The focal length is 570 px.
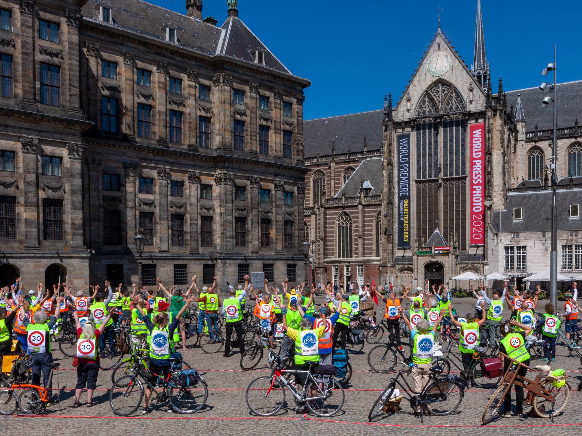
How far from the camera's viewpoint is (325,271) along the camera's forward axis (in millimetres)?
70820

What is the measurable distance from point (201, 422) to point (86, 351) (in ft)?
8.15

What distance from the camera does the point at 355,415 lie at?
10336 mm

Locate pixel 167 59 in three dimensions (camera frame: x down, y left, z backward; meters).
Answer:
(-11.14, 8.64, -40.13)

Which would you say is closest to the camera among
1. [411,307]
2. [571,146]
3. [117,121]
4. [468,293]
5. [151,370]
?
[151,370]

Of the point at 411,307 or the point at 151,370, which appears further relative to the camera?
the point at 411,307

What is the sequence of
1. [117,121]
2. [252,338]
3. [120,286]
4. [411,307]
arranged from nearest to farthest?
[411,307], [252,338], [120,286], [117,121]

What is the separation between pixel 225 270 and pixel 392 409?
32.3 meters

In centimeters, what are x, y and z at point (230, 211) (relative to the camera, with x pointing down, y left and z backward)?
(-51, 455, -4276)

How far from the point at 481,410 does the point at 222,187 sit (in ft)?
110

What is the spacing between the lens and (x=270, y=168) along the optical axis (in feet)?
149

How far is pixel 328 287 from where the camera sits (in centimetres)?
1841

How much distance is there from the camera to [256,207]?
146 ft

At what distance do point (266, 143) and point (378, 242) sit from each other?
2665 centimetres

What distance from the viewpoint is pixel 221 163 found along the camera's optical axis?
42.5 metres

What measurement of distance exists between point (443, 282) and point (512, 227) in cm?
873

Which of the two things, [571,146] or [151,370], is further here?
[571,146]

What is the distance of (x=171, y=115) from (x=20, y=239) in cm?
1416

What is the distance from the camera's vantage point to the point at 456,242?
191 feet

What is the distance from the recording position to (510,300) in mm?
17698

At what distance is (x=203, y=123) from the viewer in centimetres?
4260

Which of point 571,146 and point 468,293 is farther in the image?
point 571,146

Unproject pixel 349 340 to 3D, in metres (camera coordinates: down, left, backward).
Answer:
(3.83, -1.81, -17.74)
